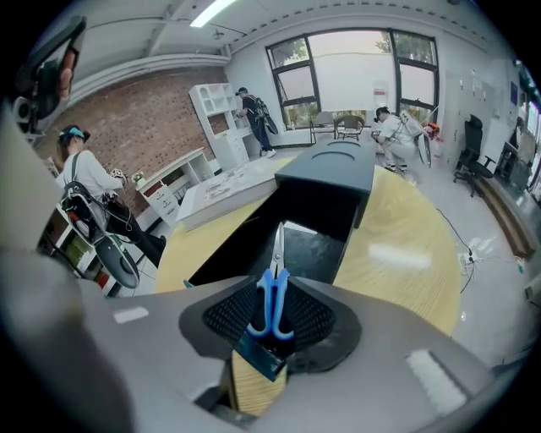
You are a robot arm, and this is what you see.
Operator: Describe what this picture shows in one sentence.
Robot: A gripper holds a pair of blue-handled scissors over a dark open box on a round wooden table, in a bright room where several people are working in the background.
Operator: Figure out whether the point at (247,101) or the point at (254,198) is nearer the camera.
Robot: point at (254,198)
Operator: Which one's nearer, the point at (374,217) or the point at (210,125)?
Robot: point at (374,217)
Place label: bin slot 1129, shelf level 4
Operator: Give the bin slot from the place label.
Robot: 1129
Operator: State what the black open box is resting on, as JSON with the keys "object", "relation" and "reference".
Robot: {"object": "black open box", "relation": "on", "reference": "round wooden table"}
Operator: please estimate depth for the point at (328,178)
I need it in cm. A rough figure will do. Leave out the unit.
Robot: 16
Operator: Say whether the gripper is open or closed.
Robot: Closed on an object
